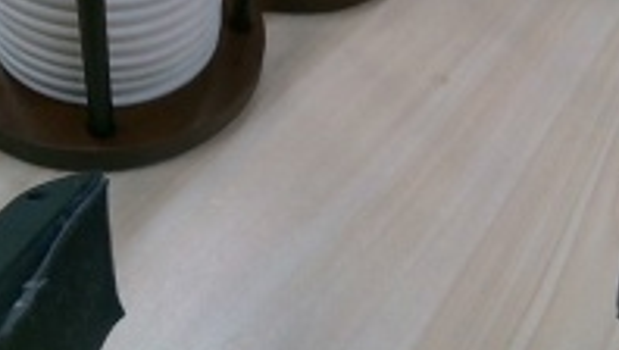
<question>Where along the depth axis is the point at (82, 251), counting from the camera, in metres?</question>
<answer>0.088 metres</answer>
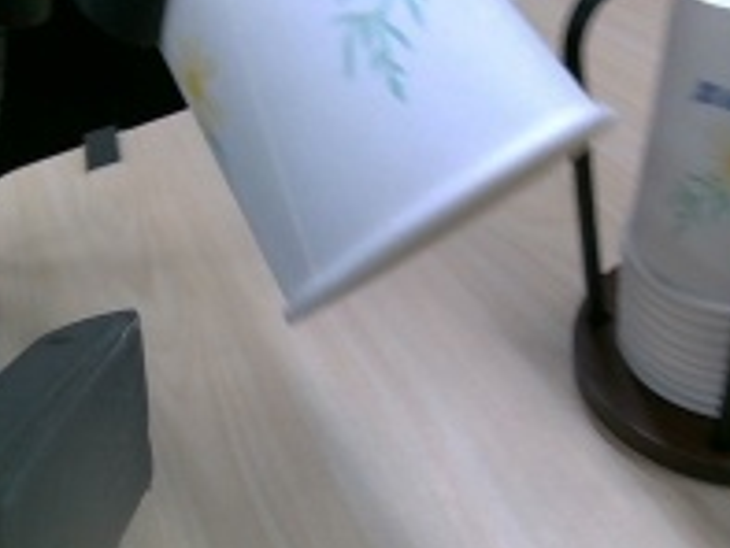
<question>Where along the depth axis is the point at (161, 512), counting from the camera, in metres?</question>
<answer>0.267 metres</answer>
